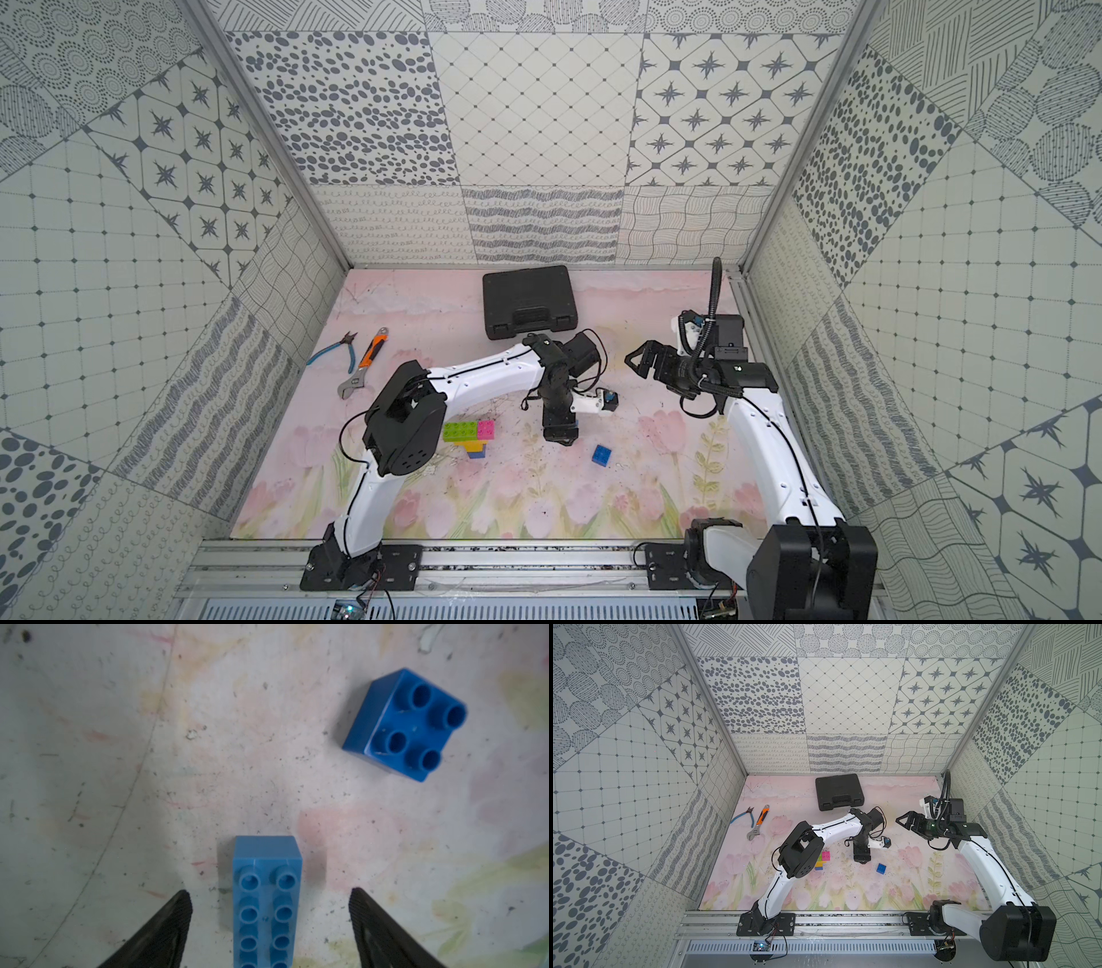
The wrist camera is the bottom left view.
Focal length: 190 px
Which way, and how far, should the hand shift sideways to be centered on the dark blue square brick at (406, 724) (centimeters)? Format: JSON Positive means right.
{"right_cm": 5.3}

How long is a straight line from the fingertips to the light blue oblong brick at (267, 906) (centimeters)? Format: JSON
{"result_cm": 0.4}

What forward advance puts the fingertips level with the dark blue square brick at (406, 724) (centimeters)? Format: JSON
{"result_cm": 1.6}

